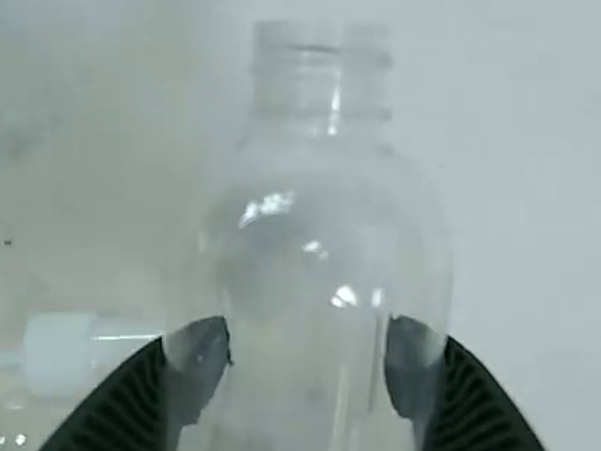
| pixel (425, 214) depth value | 162 millimetres |
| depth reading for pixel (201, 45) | 153 millimetres |
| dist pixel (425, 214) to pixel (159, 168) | 67 millimetres |
